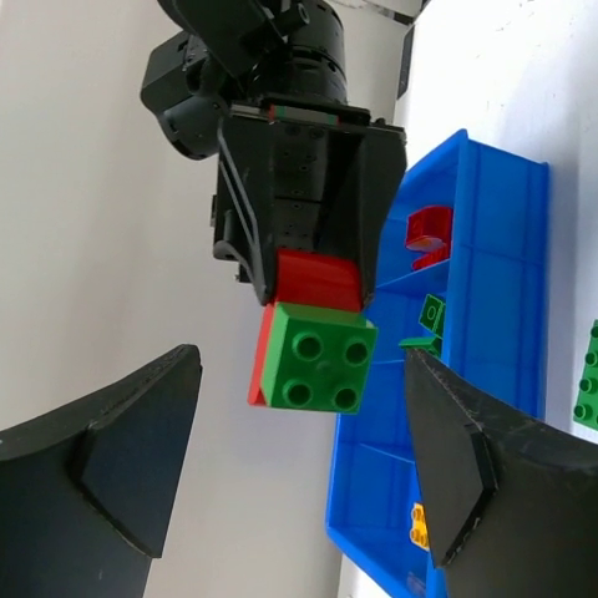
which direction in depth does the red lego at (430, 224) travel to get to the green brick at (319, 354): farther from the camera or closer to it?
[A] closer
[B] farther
A
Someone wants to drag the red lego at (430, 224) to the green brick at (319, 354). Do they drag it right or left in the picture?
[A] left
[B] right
A
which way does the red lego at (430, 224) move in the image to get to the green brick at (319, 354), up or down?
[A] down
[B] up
A
